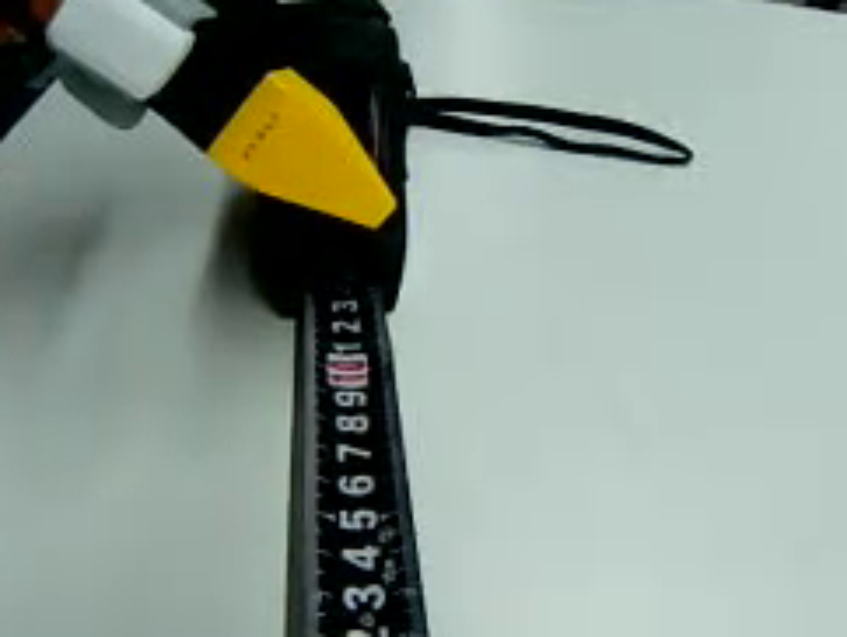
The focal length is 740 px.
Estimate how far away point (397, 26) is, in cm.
46.1
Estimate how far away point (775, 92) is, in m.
0.378
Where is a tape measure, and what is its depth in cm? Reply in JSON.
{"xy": [358, 596], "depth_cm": 13.3}
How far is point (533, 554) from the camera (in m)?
0.160
